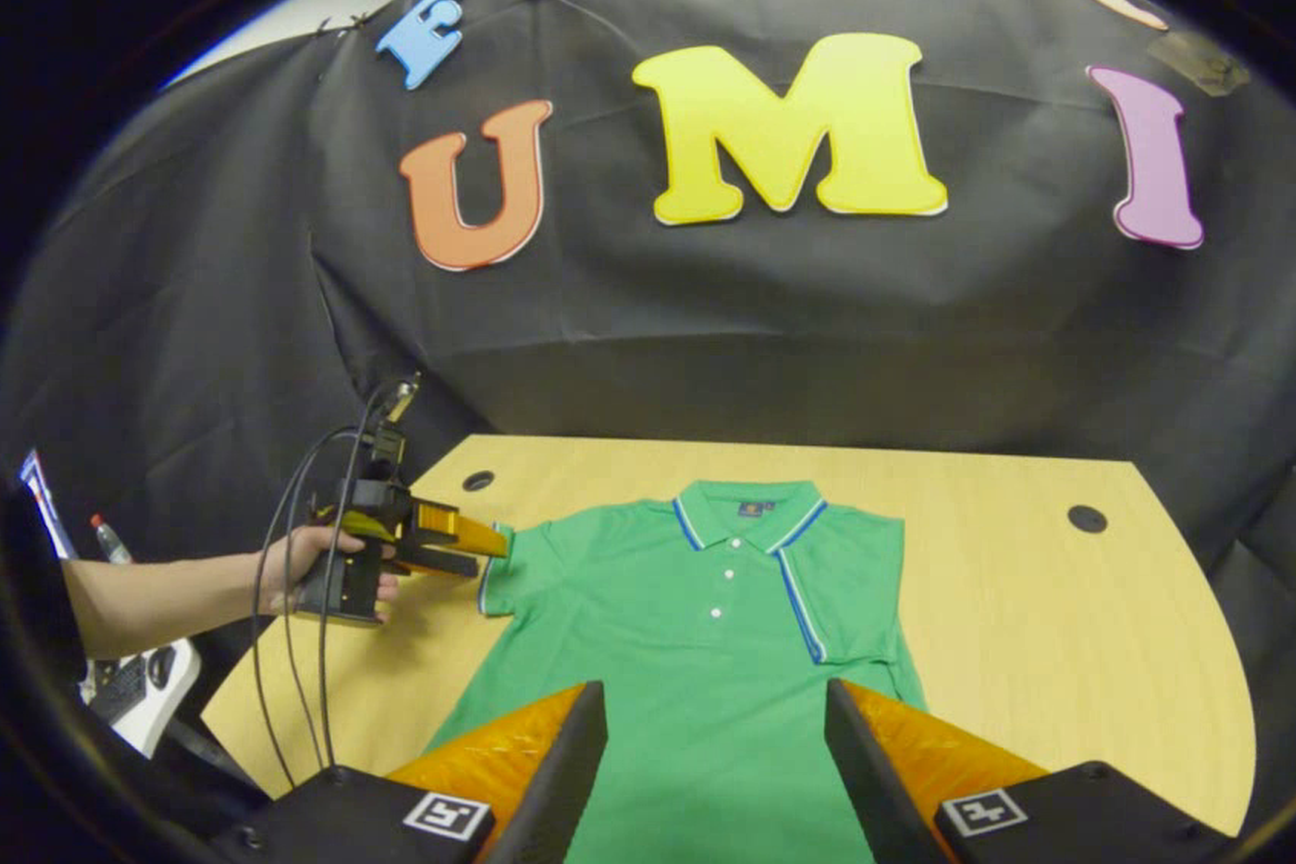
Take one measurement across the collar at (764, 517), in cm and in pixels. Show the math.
True size ≈ 16.0 cm
Edge pixels: (677, 517), (815, 517)
Size in the image = 815 − 677 = 138 px
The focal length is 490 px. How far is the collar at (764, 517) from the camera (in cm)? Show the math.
Distance = focal length × true size ÷ size in the image = 490 × 16.0 ÷ 138 = 56.8 cm
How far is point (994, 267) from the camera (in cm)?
45.7
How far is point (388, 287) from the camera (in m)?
0.661
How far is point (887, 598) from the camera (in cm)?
42.8
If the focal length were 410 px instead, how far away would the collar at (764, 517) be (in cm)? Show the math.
Distance = focal length × true size ÷ size in the image = 410 × 16.0 ÷ 138 = 47.5 cm
